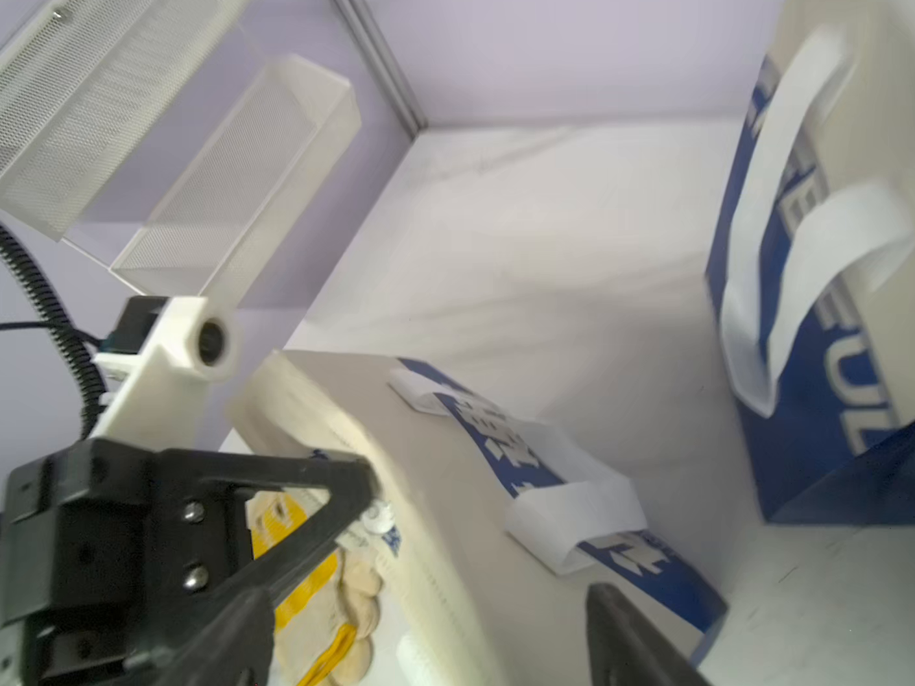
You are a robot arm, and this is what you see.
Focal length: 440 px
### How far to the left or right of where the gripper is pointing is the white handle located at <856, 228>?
5.8 inches right

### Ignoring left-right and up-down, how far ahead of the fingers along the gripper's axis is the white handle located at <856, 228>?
3.6 inches

